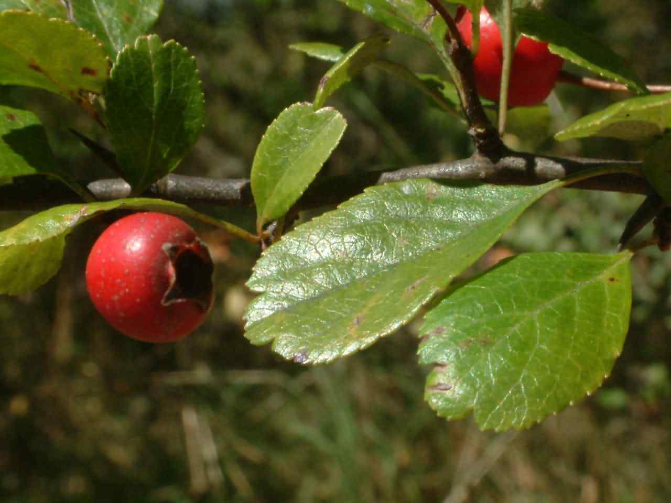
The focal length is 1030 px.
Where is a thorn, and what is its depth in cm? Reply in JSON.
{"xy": [640, 218], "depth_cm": 10.7}
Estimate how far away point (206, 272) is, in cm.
11.3
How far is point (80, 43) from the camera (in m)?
0.102
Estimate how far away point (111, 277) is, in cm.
10.8
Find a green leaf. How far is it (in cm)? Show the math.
Pixel: (374, 263)
Opposite edges: (246, 335), (560, 182)
Apparent span = sqrt((560 - 246)^2 + (335 - 182)^2) = 349 px
True span ≈ 3.4 cm
Distance = focal length * true span / apparent span = 1030 * 3.4 / 349 = 10.0 cm
